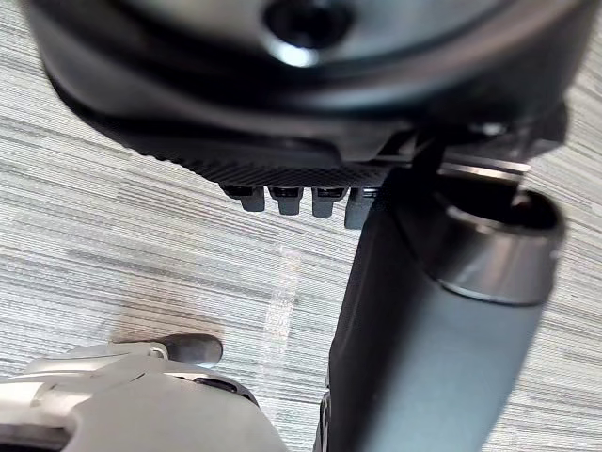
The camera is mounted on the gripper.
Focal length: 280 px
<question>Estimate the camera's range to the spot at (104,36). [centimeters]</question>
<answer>approximately 3.8 cm</answer>
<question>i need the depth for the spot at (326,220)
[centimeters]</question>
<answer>approximately 60.2 cm</answer>
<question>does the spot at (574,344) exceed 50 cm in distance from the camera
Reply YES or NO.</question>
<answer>YES</answer>
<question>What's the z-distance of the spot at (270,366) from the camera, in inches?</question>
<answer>approximately 21.0 in</answer>
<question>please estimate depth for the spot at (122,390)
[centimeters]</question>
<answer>approximately 16.9 cm</answer>
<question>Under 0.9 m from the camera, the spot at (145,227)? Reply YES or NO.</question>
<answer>YES</answer>
